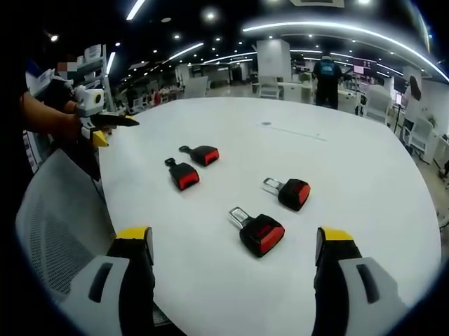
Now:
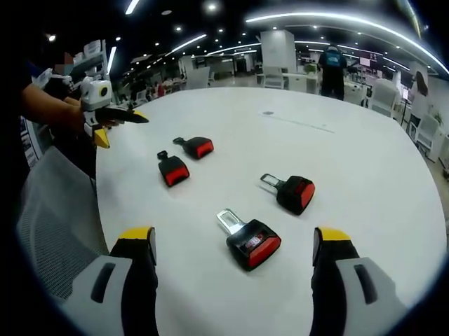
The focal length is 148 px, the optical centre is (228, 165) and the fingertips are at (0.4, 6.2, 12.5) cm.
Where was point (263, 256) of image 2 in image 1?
[272, 243]
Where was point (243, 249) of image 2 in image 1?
[255, 237]
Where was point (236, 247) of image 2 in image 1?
[248, 237]
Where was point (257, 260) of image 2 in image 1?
[267, 246]
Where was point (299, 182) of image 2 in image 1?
[296, 183]
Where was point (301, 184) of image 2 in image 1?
[298, 185]
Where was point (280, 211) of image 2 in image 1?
[282, 208]
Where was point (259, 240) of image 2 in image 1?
[267, 230]
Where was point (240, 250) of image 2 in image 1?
[253, 238]
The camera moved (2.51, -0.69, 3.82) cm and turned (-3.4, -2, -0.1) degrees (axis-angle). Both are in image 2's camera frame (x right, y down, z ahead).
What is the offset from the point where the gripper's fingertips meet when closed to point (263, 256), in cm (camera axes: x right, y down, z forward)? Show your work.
Match in image 1: (272, 243)
Lens distortion: too large to triangulate
Estimated depth ≈ 14.2 cm
Right of the camera ≈ 4.0 cm
Down from the camera ≈ 10.4 cm
From the fingertips = (right, down, depth) - fingertips = (4.0, 10.4, 14.2) - (0.4, 6.2, 12.5) = (3.6, 4.2, 1.7) cm
Between the fingers? no
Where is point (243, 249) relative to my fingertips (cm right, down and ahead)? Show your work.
Match in image 1: (255, 237)
Lens distortion: too large to triangulate
Estimated depth ≈ 14.2 cm
Right of the camera ≈ 1.7 cm
Down from the camera ≈ 9.2 cm
From the fingertips = (right, down, depth) - fingertips = (1.7, 9.2, 14.2) - (0.4, 6.2, 12.5) = (1.3, 3.0, 1.7) cm
Between the fingers? no
